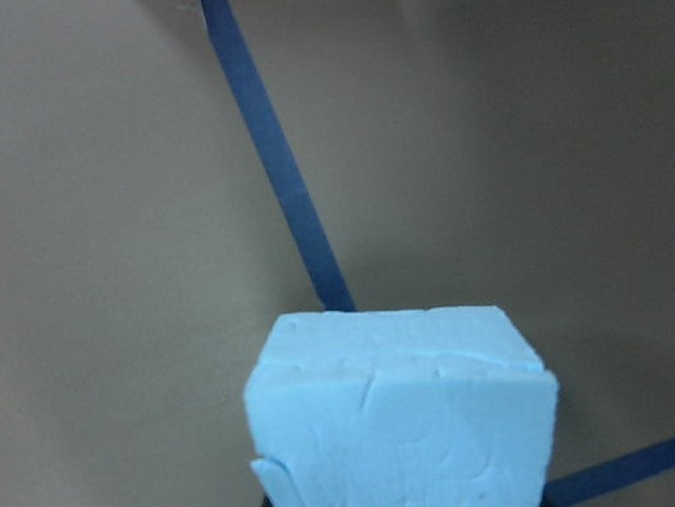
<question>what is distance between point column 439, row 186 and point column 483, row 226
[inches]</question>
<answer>Around 0.7 inches.</answer>
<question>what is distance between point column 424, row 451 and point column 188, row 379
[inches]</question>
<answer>Around 4.2 inches.</answer>
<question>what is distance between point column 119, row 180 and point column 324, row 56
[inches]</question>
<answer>Around 3.0 inches.</answer>
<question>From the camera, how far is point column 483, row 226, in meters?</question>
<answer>Roughly 0.189 meters.</answer>
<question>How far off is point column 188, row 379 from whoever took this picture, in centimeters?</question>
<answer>That's 20.0 centimeters.</answer>
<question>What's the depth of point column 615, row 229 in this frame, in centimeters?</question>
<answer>18.6 centimeters from the camera.</answer>
